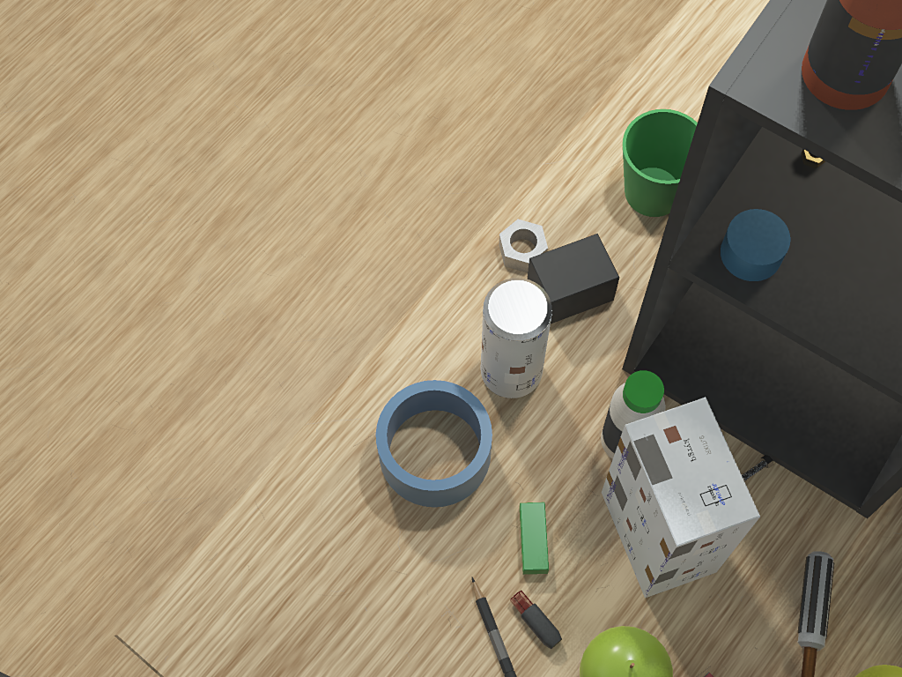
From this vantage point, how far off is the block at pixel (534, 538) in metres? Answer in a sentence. I'd say 1.062 metres.
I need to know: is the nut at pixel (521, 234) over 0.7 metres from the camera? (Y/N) Y
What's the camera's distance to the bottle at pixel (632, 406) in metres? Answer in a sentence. I'd say 1.003 metres.
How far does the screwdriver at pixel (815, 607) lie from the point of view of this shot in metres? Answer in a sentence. That's 1.033 metres.
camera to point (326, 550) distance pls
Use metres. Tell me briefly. 1.075 metres or so.
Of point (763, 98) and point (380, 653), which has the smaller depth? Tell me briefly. Closer: point (763, 98)
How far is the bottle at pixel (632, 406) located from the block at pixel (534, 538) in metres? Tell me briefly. Just about 0.143 metres.
